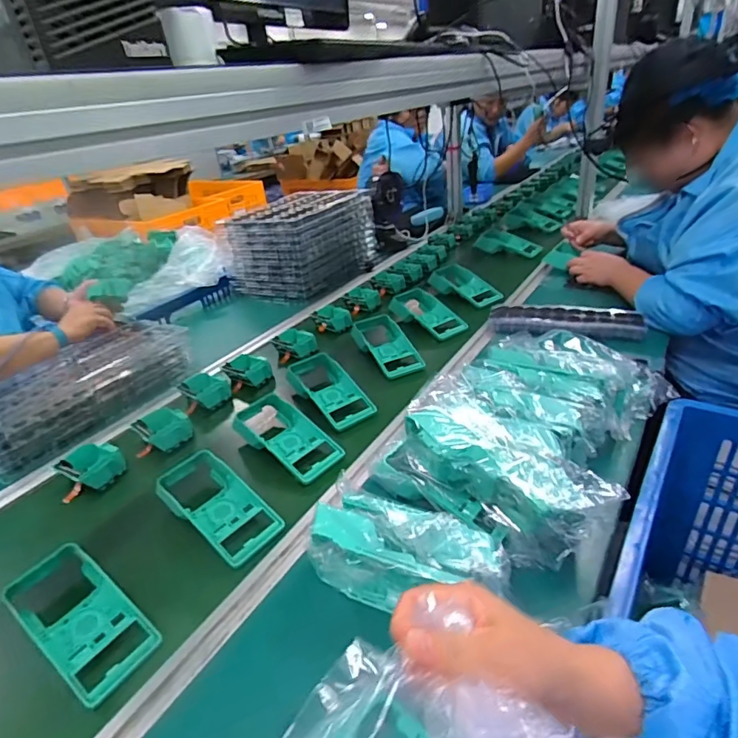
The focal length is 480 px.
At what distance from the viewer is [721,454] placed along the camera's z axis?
69.6 centimetres

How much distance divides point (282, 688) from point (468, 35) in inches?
41.15

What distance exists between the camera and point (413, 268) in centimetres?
133.0

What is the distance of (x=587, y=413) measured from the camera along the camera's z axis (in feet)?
2.058

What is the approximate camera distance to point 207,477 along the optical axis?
2.243 feet

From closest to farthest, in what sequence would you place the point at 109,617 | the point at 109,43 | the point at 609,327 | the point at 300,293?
1. the point at 109,43
2. the point at 109,617
3. the point at 609,327
4. the point at 300,293

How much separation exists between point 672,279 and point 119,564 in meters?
1.052

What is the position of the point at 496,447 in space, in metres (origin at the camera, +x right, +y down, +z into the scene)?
(0.144, 0.089, 0.541)

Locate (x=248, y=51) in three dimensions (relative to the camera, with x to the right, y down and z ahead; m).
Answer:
(-0.128, -0.337, 0.508)

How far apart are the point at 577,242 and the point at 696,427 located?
0.733m

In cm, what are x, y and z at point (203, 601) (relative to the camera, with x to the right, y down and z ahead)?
(-18.7, 26.4, 54.3)

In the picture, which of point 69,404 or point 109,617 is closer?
point 109,617

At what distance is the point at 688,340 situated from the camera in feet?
3.419

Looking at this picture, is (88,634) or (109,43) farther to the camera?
(88,634)

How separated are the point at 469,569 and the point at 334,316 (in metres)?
0.748

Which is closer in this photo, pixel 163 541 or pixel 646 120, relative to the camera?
pixel 163 541

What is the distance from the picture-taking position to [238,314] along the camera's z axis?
1.339m

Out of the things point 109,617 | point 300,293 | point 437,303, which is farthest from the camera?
point 300,293

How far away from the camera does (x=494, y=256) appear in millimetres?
1632

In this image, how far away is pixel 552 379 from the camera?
2.239 ft

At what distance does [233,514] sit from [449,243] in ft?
4.026

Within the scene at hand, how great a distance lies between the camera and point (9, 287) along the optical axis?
1.139m
